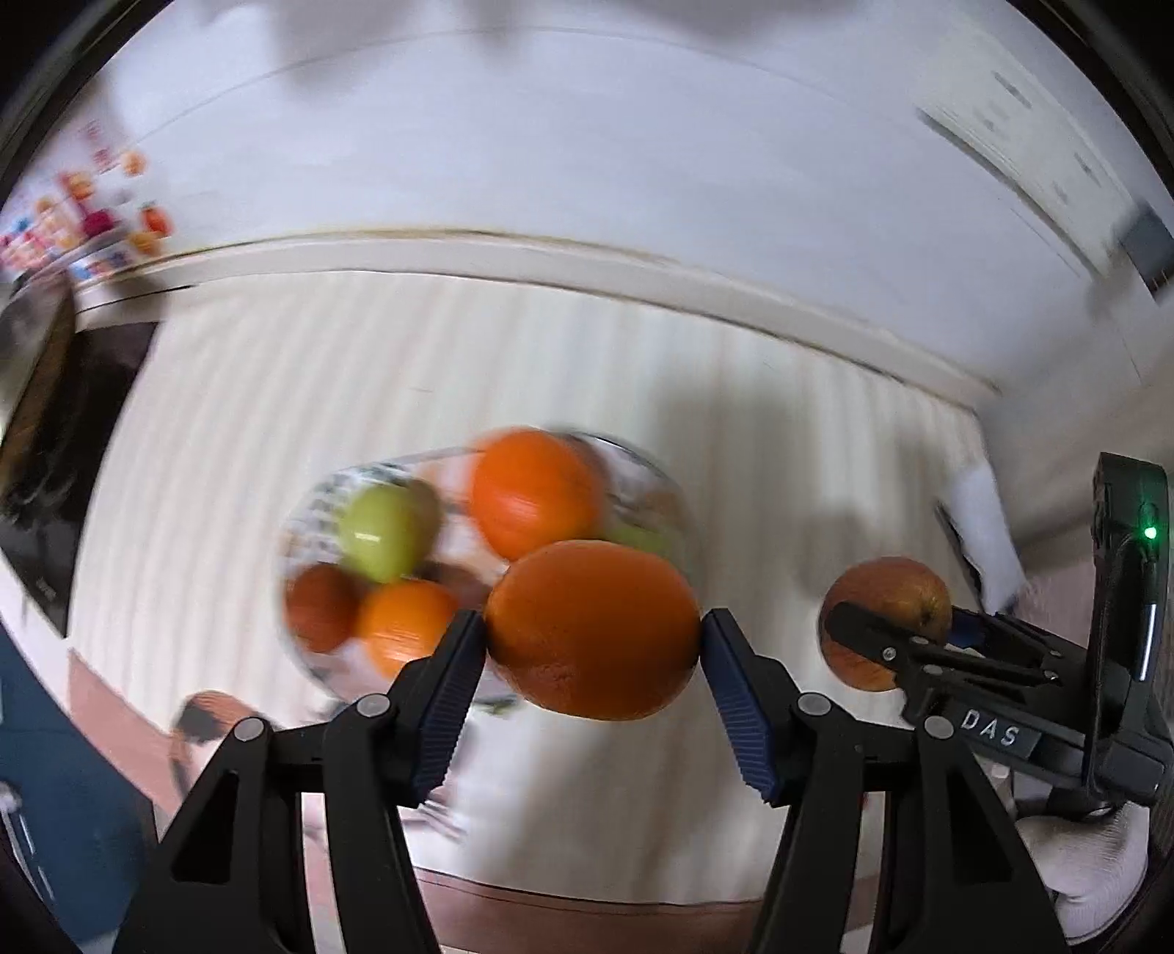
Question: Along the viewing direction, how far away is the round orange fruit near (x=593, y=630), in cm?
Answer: About 9.9 cm.

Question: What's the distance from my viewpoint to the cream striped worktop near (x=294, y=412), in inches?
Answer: It's about 12.2 in away.

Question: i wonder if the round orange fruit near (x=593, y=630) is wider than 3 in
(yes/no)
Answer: No.

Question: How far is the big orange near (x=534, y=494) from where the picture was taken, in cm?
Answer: The big orange near (x=534, y=494) sits about 22.7 cm away.

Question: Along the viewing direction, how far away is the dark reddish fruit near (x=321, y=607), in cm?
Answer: 21.6 cm, roughly.

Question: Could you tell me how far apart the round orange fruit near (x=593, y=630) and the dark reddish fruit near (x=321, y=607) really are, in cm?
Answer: Estimated: 19.4 cm.

